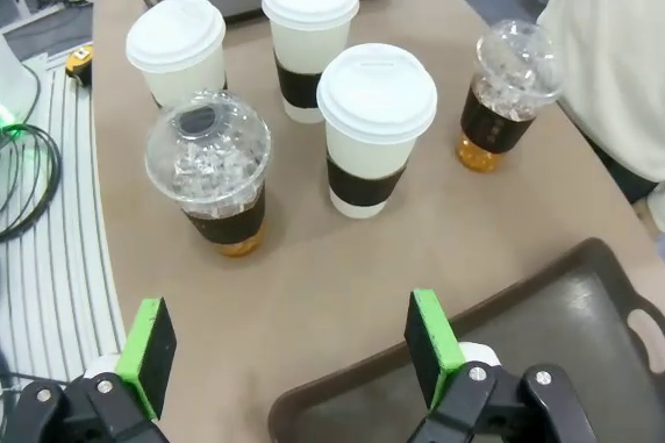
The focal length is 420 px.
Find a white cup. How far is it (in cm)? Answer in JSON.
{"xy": [377, 97], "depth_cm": 29.2}
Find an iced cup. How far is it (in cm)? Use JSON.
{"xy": [209, 141], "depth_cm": 25.8}
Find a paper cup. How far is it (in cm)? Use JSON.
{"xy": [310, 0], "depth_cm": 34.9}
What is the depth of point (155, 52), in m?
0.313
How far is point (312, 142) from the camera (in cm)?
47.4
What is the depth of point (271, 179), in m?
0.447
